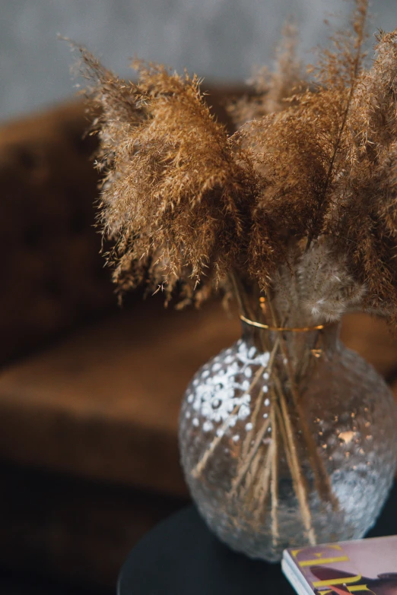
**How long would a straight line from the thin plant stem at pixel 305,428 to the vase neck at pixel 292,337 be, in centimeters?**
9

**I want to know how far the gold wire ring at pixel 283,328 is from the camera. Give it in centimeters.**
97

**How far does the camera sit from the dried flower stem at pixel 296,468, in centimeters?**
98

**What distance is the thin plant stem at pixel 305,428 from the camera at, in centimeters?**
97

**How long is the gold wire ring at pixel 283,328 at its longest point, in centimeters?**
9

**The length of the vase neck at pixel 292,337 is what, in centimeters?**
9

